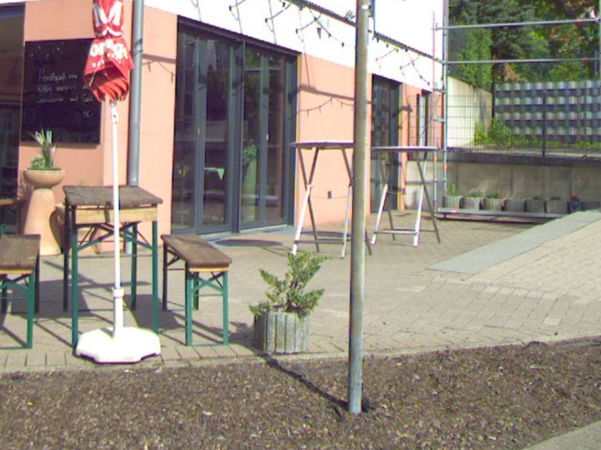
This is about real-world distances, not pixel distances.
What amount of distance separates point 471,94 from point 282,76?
1094 cm

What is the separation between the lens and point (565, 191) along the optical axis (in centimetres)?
1670

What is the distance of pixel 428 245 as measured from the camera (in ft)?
33.6

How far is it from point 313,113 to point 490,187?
5305mm

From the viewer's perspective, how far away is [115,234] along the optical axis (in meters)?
8.50

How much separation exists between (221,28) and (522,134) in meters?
16.5

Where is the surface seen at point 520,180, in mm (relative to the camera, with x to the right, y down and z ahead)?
(3975, -839, 16992)

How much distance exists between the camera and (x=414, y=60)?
58.9 ft

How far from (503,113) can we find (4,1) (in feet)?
62.4

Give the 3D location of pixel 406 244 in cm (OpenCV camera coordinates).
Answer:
(115, 19, 1028)

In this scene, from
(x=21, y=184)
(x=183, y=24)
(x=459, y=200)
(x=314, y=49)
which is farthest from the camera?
(x=459, y=200)

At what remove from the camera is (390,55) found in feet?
54.0

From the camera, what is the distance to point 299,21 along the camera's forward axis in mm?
12528

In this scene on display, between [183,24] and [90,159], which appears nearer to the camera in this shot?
[90,159]

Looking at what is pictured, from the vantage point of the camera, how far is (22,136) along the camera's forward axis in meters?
8.63

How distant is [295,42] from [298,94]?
0.72 m

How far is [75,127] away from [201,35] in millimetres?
2519

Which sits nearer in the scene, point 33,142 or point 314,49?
point 33,142

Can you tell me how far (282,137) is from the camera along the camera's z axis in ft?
42.2

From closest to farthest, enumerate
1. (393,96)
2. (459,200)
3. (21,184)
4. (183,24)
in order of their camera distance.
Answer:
(21,184), (183,24), (459,200), (393,96)

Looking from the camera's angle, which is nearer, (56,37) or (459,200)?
(56,37)

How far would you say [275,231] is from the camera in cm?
1184

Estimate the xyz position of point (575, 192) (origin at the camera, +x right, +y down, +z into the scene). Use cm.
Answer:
(483, -63, 1666)
